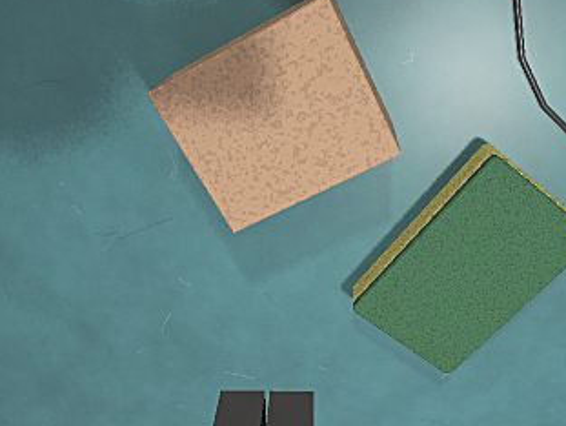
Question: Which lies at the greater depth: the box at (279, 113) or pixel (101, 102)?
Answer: pixel (101, 102)

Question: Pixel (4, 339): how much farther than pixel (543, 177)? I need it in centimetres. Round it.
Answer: 7

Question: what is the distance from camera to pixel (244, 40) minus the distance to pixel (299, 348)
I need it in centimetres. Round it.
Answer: -11

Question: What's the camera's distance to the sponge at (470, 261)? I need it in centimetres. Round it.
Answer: 31

